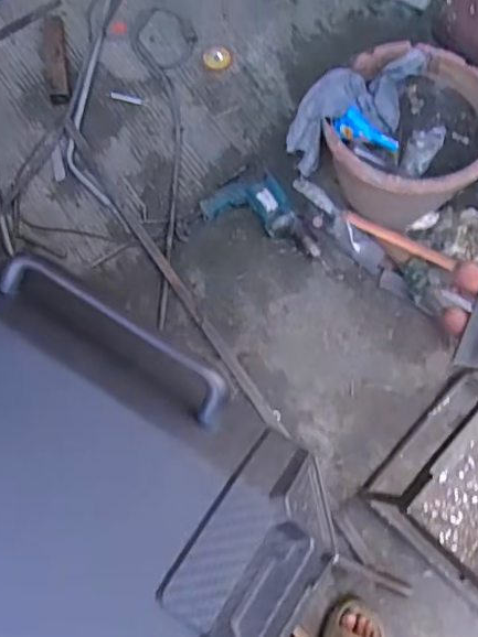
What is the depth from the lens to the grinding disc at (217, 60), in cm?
164.4
